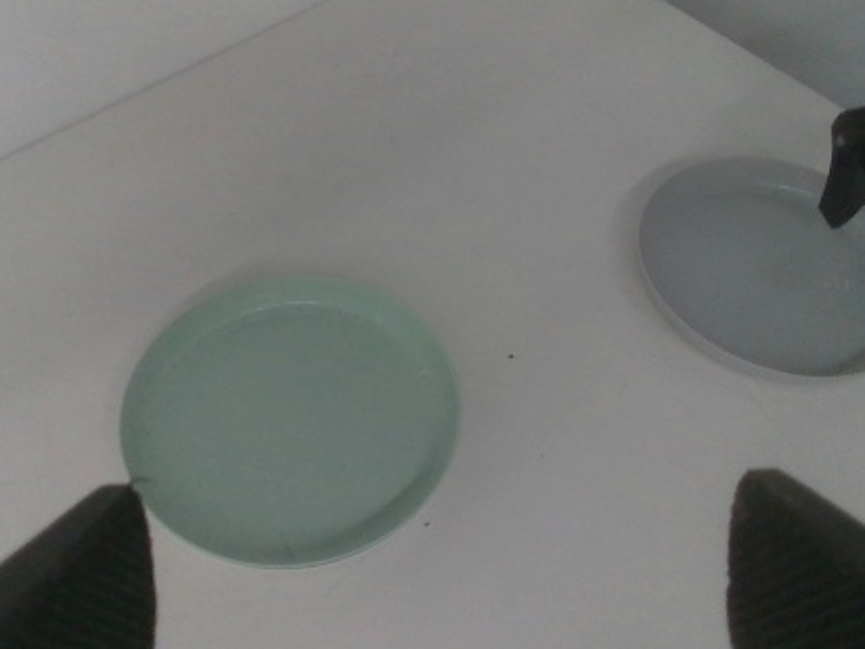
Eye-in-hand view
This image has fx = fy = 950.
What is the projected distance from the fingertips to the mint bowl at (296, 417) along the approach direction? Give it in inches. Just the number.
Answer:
15.1
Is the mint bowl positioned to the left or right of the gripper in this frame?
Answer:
left
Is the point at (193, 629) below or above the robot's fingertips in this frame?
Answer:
below
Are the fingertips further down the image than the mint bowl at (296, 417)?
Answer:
yes
